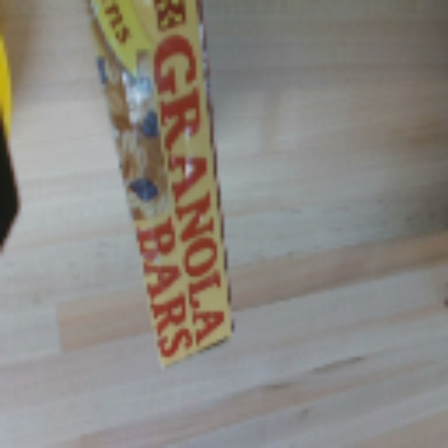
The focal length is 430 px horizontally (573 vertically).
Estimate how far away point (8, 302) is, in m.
0.301
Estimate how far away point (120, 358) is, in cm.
35.2
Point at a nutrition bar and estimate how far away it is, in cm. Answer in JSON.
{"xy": [173, 183], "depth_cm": 15.7}
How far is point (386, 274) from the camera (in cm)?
40.7
